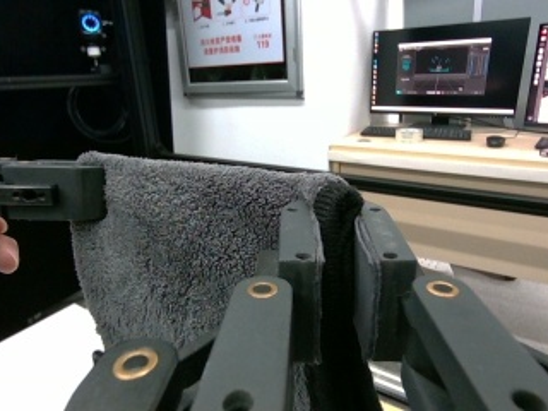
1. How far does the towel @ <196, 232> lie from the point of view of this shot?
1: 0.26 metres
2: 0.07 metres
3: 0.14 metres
3: 0.14 metres
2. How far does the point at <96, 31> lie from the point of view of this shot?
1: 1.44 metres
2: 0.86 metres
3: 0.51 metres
1: 1.44 metres
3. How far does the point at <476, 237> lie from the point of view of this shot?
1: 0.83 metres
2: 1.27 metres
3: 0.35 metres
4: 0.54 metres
2: 1.27 metres
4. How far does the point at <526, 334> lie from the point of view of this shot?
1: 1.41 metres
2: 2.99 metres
1: 1.41 metres
